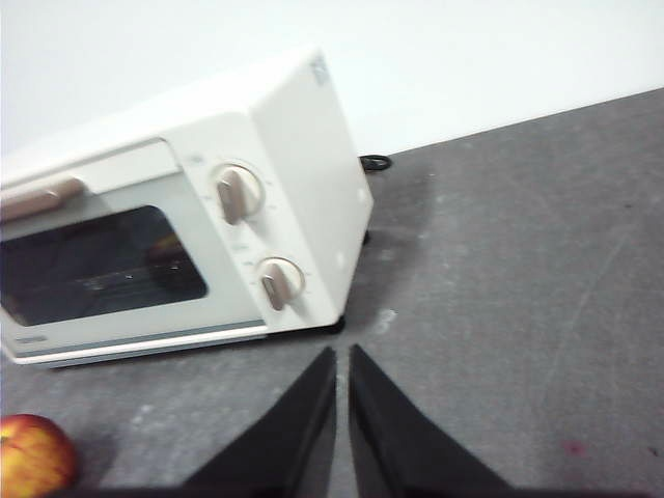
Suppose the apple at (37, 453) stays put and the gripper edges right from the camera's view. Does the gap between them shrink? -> no
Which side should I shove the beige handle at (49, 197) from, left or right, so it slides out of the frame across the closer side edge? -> right
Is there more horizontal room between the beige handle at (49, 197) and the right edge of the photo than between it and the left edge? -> yes
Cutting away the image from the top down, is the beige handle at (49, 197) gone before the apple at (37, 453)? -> yes
